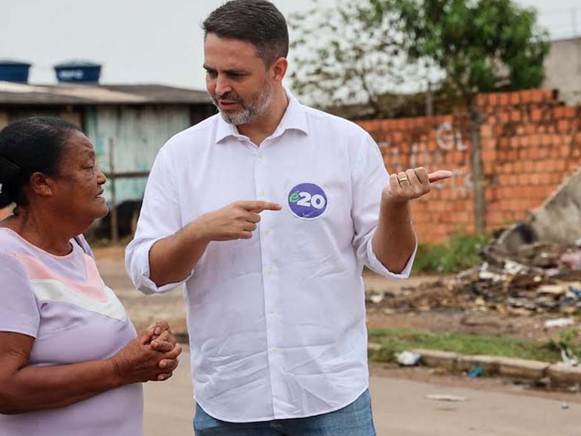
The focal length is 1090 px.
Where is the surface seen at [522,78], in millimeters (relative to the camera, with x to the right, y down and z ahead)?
(5230, -3142, 24420)

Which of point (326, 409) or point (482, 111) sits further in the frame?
point (482, 111)

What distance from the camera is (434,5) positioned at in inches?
910

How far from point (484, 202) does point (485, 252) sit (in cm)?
219

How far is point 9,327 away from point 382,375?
6.79m

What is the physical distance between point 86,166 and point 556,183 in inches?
506

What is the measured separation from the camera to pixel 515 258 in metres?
13.7

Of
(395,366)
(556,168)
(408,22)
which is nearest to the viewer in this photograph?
(395,366)

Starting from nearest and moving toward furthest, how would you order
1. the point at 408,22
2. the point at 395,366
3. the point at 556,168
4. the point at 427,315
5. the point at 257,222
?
the point at 257,222 < the point at 395,366 < the point at 427,315 < the point at 556,168 < the point at 408,22

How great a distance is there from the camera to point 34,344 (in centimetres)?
274

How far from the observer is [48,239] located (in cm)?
291

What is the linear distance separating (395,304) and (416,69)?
10994mm

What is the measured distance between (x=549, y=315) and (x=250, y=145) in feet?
29.0

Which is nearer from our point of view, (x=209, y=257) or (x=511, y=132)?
(x=209, y=257)

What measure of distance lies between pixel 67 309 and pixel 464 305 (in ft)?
32.7

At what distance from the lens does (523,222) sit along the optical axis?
14685 millimetres

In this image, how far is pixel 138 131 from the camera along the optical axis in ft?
91.2

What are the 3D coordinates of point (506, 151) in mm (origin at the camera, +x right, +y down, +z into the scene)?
(3106, -963, 15631)

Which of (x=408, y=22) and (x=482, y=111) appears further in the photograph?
(x=408, y=22)

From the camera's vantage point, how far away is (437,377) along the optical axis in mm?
9073

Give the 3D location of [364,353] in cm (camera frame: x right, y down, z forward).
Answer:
(22, 39, 315)

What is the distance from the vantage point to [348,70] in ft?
73.7

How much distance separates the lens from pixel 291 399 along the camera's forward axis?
9.84 ft
